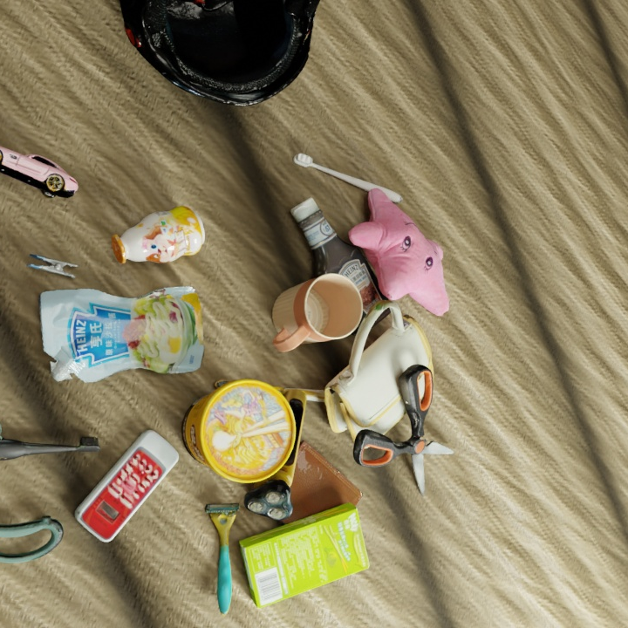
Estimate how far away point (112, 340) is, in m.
0.943
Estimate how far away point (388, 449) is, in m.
1.063
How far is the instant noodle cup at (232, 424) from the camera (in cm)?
96.7
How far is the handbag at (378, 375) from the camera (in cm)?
105.0
